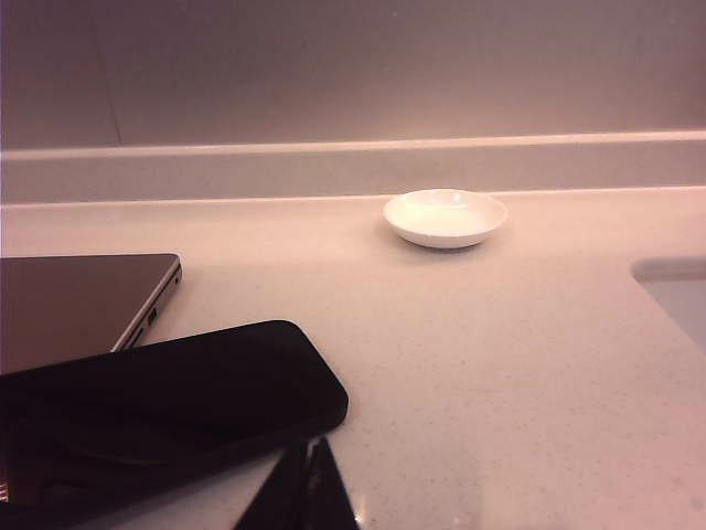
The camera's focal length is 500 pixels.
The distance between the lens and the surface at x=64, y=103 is 0.488 m.
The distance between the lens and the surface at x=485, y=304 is 0.332 m.
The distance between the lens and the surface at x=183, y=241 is 0.433 m.
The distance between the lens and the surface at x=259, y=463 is 0.222 m.
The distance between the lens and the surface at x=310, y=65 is 0.471 m.
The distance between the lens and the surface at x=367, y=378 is 0.270 m.
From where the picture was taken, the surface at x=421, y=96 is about 0.485 m away.
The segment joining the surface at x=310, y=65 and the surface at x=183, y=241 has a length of 0.200 m.
